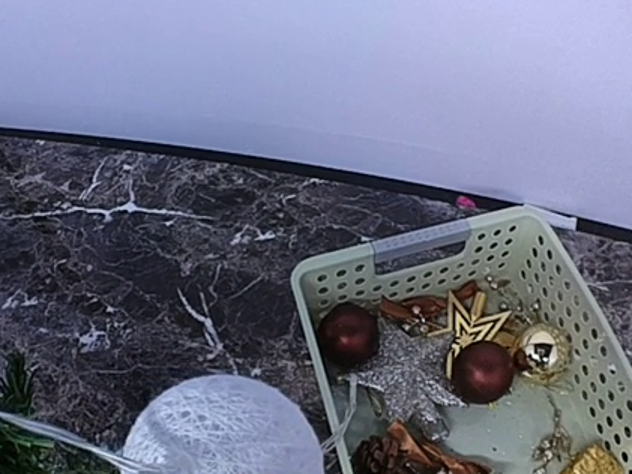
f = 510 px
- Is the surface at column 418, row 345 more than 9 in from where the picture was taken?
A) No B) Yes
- B) Yes
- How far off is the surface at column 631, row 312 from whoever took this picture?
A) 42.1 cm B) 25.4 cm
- A) 42.1 cm
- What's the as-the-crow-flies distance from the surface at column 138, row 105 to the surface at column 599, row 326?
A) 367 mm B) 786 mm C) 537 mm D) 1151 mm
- C) 537 mm
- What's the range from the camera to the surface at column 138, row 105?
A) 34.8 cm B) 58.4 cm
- B) 58.4 cm
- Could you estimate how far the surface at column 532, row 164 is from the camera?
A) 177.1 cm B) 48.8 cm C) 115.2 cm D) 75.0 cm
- B) 48.8 cm
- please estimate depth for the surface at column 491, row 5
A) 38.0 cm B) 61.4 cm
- A) 38.0 cm
